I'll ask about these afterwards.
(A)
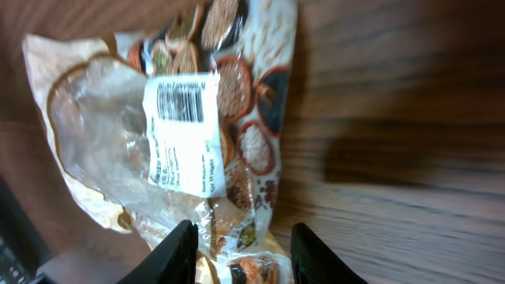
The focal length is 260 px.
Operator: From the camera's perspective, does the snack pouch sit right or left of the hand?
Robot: Left
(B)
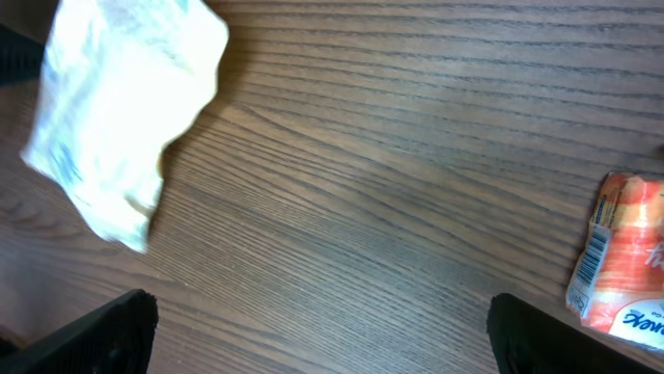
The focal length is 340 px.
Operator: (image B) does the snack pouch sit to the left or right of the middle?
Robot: Right
